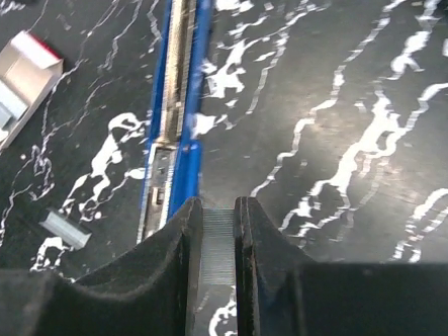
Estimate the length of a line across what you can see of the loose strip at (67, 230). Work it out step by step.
Physical size ≈ 3.5 cm
Opposite edges: (46, 216), (85, 243)
Size in the image = √((85 − 46)² + (243 − 216)²) = 47 px
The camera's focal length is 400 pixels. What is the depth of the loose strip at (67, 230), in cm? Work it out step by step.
Distance from the camera = focal length × physical size / size in the image = 400 × 3.5 / 47 = 29.8 cm
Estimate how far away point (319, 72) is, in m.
0.253
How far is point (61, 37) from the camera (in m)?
0.282
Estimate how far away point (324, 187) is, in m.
0.253
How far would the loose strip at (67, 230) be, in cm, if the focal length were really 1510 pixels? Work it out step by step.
Distance from the camera = focal length × physical size / size in the image = 1510 × 3.5 / 47 = 112.4 cm
